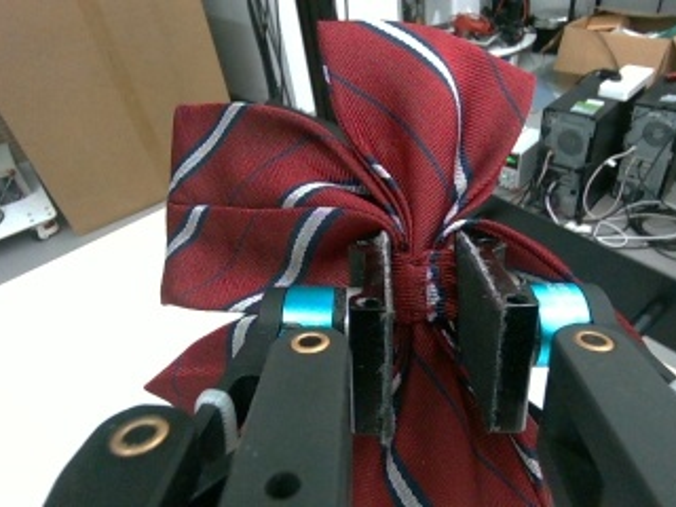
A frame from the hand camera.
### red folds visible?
Yes.

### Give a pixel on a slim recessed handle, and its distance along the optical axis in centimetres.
No slim recessed handle in this image.

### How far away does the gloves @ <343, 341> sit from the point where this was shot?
Gloves not found.

